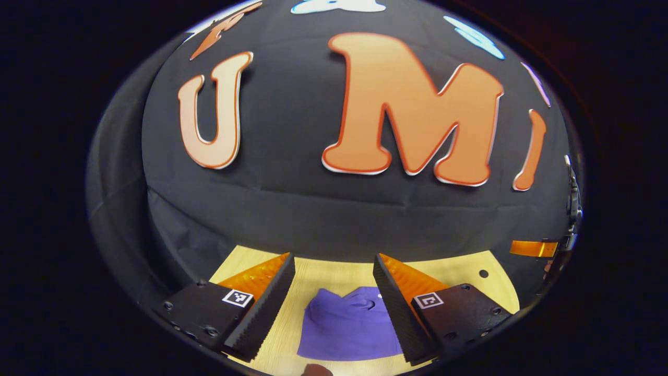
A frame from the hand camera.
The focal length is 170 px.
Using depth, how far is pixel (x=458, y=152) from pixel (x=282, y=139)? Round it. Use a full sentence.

A string stretched from pixel (x=458, y=152) to pixel (x=282, y=139) would measure 0.35m.

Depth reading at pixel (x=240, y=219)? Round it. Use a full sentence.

The distance from the camera to pixel (x=240, y=219) is 0.44m.

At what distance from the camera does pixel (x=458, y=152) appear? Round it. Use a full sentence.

Looking through the camera, pixel (x=458, y=152) is about 0.25m away.

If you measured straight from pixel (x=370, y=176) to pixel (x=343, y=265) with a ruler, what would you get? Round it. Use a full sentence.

The segment joining pixel (x=370, y=176) and pixel (x=343, y=265) has a length of 0.41m.

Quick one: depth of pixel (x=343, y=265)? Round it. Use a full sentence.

Measured from the camera, pixel (x=343, y=265) is 0.56m away.

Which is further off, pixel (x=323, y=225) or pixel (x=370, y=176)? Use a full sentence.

Depth comparison of pixel (x=323, y=225) and pixel (x=370, y=176): the farther is pixel (x=323, y=225).

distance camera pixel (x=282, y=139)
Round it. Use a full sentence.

Pixel (x=282, y=139) has a depth from the camera of 0.30m.

